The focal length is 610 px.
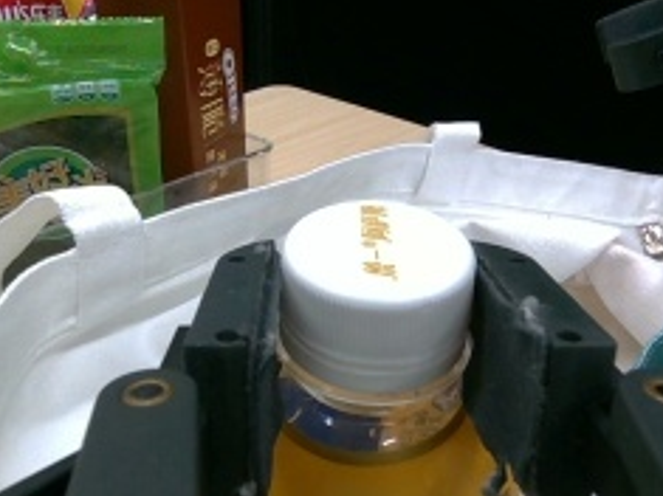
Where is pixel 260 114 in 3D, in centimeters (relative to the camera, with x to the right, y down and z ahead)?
(-7.2, -13.7, 62.7)

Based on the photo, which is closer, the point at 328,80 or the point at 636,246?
the point at 636,246

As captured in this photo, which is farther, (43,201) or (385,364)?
(43,201)

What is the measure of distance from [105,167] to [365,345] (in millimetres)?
238

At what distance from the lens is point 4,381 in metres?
0.16

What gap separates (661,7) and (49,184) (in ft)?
1.03

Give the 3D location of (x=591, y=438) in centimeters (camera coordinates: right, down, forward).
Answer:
(3.2, 2.4, 7.6)

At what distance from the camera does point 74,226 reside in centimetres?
17.0

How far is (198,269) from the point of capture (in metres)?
0.22

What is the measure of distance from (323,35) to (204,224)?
128.2cm

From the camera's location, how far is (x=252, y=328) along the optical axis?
3.03 inches

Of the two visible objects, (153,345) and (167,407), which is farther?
(153,345)

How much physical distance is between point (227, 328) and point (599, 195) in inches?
10.69

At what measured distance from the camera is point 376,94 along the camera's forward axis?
1.37 m

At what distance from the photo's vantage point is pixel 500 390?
8.6 cm

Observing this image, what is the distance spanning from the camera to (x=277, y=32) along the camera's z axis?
1.41 m

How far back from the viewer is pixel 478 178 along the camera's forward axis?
0.985ft
